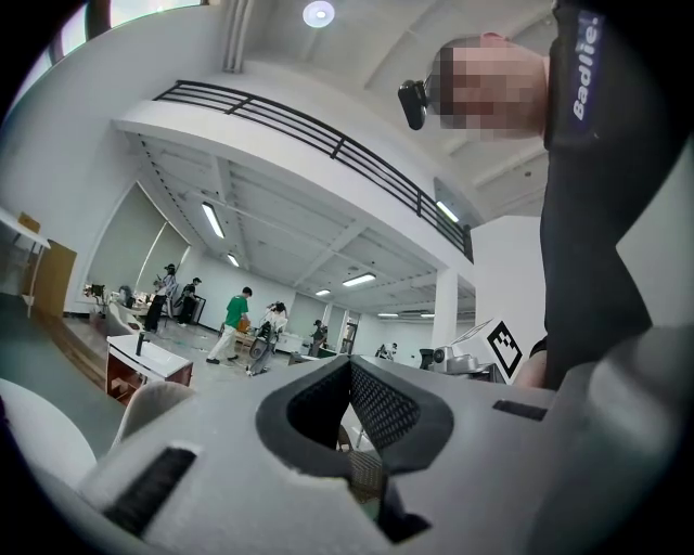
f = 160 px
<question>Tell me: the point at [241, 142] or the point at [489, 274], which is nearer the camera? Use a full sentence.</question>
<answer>Between the point at [241, 142] and the point at [489, 274], the one more in the foreground is the point at [241, 142].</answer>
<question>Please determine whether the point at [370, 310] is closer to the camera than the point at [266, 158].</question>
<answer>No.</answer>
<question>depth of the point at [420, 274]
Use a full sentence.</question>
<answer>The distance from the camera to the point at [420, 274] is 3.30 metres.</answer>
